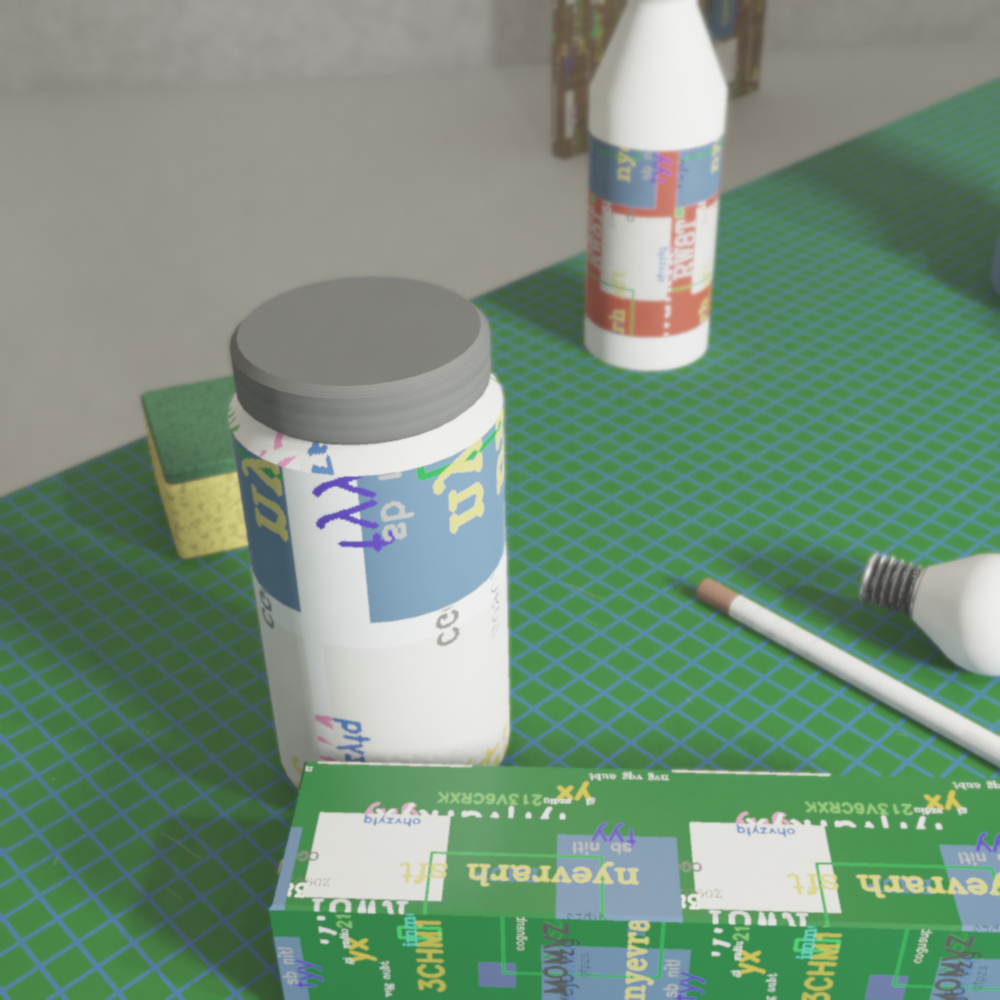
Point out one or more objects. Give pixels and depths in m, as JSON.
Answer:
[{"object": "jar", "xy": [375, 521], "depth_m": 0.299}]

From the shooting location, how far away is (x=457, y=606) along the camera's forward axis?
12.66 inches

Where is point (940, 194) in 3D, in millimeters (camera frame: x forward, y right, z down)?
(732, 244, -169)

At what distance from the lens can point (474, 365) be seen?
0.976ft

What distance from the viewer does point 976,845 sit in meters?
0.299

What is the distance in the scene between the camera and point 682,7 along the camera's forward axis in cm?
50.1

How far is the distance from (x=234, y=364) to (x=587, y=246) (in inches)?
11.53

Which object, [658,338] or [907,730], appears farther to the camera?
[658,338]

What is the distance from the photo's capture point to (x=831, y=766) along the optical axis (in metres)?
0.374

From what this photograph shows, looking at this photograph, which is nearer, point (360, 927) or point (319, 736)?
point (360, 927)

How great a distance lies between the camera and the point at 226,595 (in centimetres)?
44.4

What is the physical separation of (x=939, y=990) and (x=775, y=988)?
0.118 feet

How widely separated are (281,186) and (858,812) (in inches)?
107.23

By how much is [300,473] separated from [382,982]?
117mm

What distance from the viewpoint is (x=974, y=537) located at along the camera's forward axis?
464 mm

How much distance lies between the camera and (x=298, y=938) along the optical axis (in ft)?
0.964

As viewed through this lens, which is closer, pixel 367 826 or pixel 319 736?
pixel 367 826

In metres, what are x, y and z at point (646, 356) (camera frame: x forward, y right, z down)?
(0.566, 0.063, -0.062)
